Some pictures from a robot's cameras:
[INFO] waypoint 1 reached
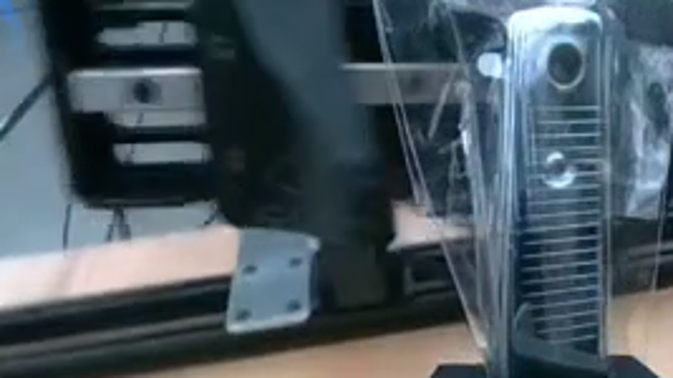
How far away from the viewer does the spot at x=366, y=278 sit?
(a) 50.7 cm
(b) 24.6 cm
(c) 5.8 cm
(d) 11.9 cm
(a)
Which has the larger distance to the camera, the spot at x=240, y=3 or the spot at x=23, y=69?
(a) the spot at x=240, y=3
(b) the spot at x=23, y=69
(b)
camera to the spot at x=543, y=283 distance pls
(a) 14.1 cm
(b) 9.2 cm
(b)
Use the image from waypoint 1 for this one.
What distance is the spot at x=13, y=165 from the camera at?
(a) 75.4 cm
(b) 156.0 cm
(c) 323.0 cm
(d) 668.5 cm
(c)
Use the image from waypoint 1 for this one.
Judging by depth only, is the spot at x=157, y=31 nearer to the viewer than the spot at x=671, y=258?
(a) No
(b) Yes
(b)
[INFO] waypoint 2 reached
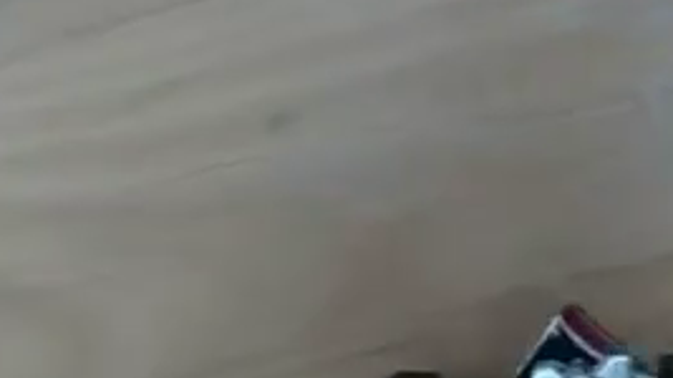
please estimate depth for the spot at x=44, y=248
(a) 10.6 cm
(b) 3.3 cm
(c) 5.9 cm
(a)
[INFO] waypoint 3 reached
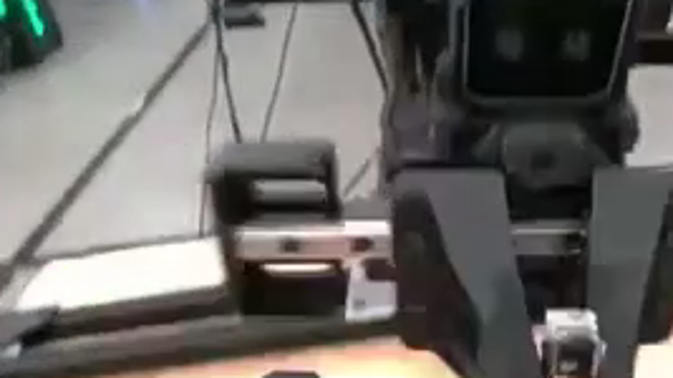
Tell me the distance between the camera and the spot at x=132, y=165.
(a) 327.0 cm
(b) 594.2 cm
(a)
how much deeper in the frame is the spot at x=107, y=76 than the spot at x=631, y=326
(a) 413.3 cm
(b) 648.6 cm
(a)
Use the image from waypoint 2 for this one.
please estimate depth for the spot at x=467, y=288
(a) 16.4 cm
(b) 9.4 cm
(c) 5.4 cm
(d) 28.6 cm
(b)
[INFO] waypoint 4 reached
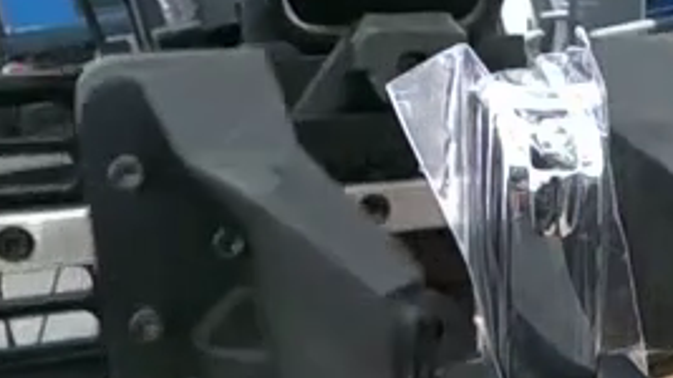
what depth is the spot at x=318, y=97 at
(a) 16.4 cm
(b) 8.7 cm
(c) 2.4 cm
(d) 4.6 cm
(a)
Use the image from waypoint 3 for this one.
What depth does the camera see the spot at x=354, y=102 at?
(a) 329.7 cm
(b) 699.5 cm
(a)
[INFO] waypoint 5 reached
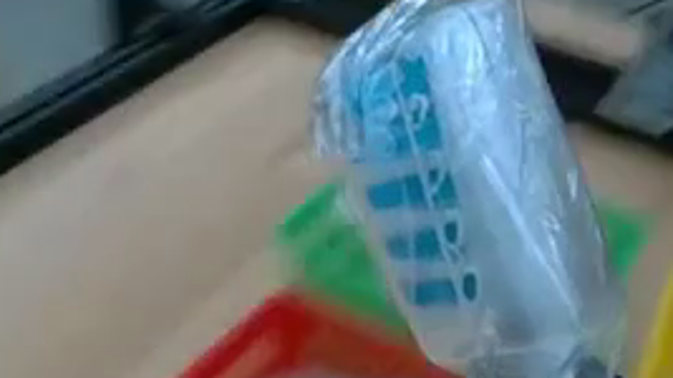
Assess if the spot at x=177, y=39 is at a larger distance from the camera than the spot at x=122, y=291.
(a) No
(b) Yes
(b)
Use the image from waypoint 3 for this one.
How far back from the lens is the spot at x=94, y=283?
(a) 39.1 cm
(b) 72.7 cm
(b)
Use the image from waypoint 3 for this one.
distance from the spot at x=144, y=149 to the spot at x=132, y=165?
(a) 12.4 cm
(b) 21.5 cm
(a)
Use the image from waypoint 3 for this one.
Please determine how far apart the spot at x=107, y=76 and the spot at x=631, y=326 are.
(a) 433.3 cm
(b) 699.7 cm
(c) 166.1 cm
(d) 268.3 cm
(a)
